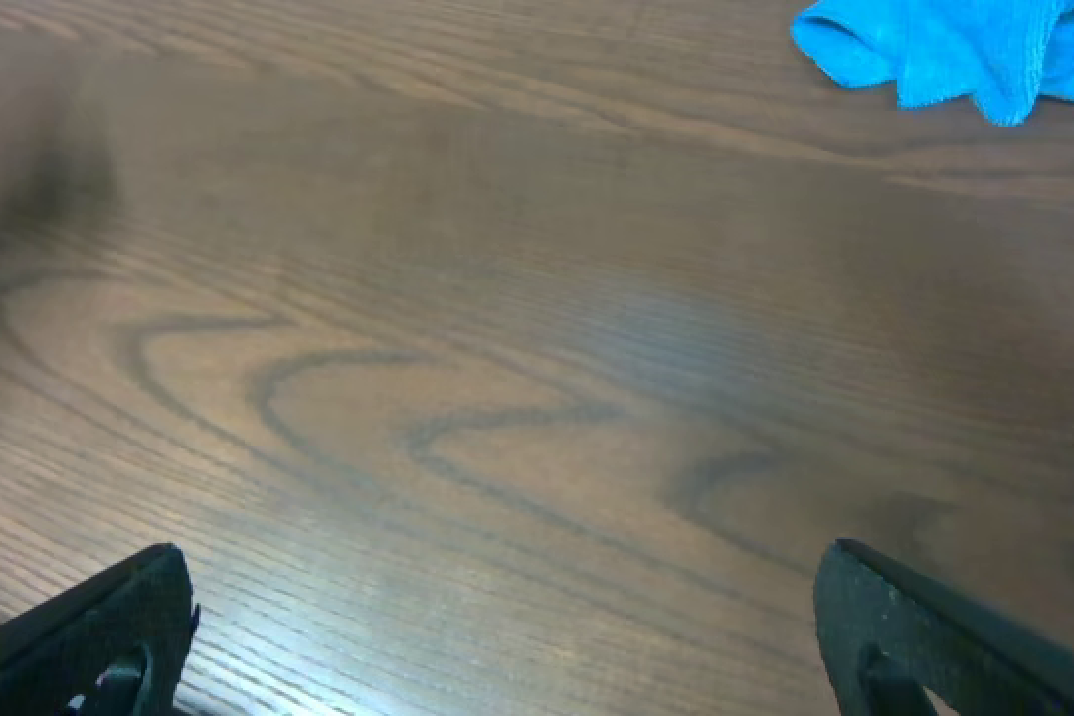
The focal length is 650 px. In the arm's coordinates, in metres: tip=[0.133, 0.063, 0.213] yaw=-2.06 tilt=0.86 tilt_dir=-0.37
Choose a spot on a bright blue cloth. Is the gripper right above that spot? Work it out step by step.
Bright blue cloth: at (991, 50)
Going straight down, the gripper lands at: (556, 631)
Error right in the picture ≈ 0.253 m
Error up in the picture ≈ 0.301 m
Picture right, in the arm's axes = (cos(yaw), sin(yaw)) = (cos(-2.06), sin(-2.06)) = (-0.470, -0.883)
Picture up, in the arm's axes = (-sin(yaw), cos(yaw)) = (0.883, -0.470)
Move = error right * picture right + error up * picture up = 0.253 * (-0.470, -0.883) + 0.301 * (0.883, -0.470) = (0.147, -0.365) m
Target = tip + move = (0.133, 0.063) + (0.147, -0.365) = (0.280, -0.302) m
Length of the move = sqrt(0.147^2 + (-0.365)^2) = 0.393 m
Lined up (within 0.02 m)? 0.393 >= 0.02, so no
